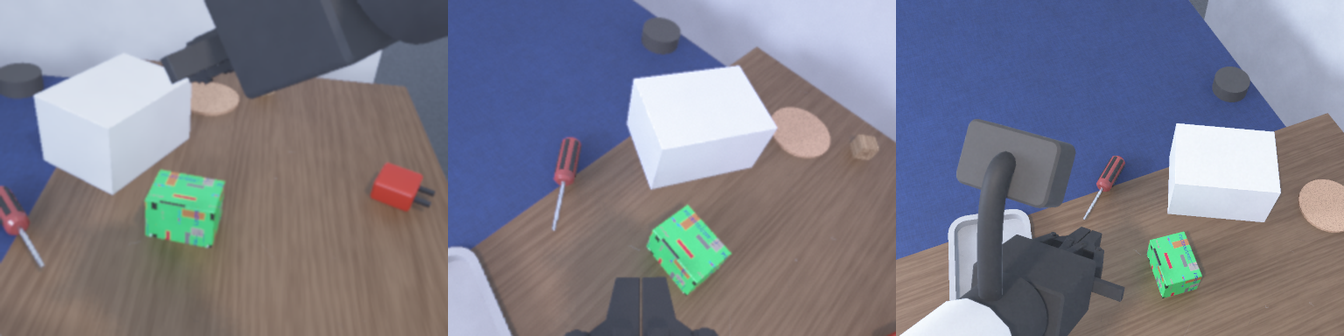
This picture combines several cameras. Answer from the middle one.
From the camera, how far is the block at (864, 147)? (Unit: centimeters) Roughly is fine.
52 centimeters

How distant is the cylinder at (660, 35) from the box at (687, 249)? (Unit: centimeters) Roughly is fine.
34 centimeters

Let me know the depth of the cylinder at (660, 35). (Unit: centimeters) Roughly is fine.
57 centimeters

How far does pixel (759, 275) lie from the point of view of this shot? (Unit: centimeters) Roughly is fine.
42 centimeters

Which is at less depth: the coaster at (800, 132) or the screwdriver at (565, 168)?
The screwdriver

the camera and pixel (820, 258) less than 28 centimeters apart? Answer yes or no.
No

